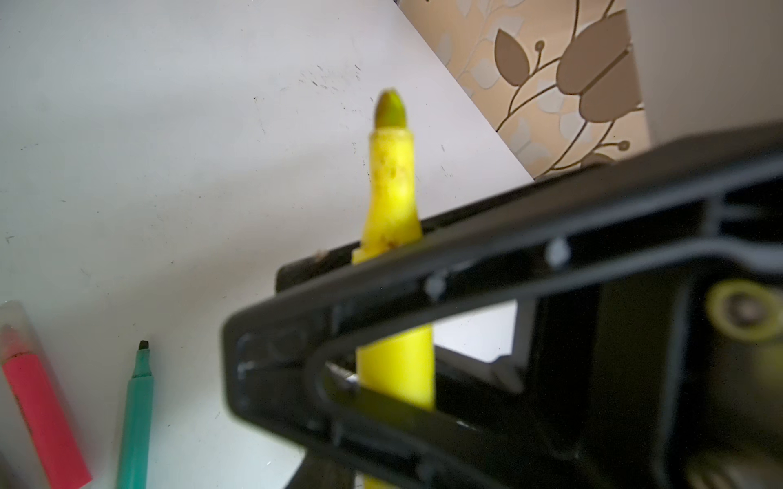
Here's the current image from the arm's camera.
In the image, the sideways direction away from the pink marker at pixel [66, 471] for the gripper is right.
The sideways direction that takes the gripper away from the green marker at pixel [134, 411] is right.
